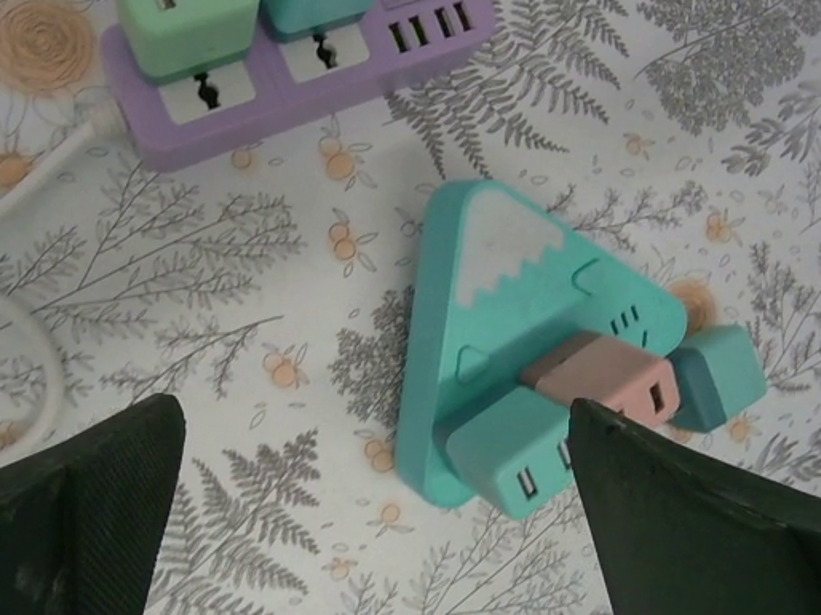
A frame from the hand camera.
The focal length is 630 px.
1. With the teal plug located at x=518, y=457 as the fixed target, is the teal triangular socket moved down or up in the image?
Down
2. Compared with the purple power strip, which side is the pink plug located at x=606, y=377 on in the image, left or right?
Right
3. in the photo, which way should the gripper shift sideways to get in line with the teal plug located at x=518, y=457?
Right
